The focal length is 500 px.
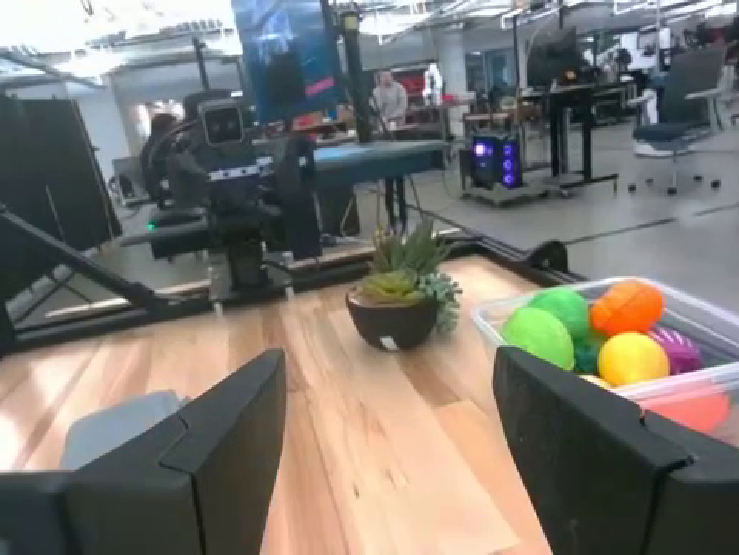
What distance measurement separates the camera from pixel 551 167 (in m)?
5.11

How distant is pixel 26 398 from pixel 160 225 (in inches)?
24.63

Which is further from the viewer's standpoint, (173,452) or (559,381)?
(559,381)

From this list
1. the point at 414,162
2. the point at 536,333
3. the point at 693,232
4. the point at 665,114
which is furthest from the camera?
the point at 665,114

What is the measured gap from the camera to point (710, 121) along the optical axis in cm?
431.2

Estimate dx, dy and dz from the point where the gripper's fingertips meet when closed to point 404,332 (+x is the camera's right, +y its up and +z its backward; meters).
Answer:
(0.030, -0.038, -0.411)

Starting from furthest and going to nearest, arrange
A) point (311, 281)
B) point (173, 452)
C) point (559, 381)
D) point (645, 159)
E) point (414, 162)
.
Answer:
point (645, 159), point (414, 162), point (311, 281), point (559, 381), point (173, 452)

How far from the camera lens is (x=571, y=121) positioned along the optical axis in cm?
485.4

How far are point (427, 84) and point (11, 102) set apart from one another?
374.9cm

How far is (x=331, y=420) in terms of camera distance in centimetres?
43.3

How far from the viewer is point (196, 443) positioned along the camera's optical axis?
6.4 centimetres

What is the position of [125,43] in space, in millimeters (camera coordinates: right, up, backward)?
(-2173, 2074, -4312)

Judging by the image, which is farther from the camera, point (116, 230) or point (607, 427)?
point (116, 230)

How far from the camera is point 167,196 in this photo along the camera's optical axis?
1.802 feet

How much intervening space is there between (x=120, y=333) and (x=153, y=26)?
15.160 ft

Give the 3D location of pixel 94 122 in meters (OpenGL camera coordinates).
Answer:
(-2.558, 1.438, -4.495)

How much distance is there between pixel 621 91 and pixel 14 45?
5330 mm

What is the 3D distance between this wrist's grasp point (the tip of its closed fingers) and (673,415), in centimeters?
28.4

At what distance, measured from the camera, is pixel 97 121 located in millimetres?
4497

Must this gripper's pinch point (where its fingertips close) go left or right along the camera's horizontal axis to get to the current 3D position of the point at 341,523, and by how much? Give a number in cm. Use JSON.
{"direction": "left", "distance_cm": 2.4}

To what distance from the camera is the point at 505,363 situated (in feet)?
0.33

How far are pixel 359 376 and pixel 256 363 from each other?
1.346 feet

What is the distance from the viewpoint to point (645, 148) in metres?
4.73

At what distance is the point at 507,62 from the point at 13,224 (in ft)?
17.52

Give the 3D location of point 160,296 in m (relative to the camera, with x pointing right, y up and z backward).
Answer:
(-0.309, -0.029, -0.722)

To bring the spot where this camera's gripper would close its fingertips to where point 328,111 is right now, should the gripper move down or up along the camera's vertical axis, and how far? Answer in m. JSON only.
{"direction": "up", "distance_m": 0.375}

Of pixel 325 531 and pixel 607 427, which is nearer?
pixel 607 427
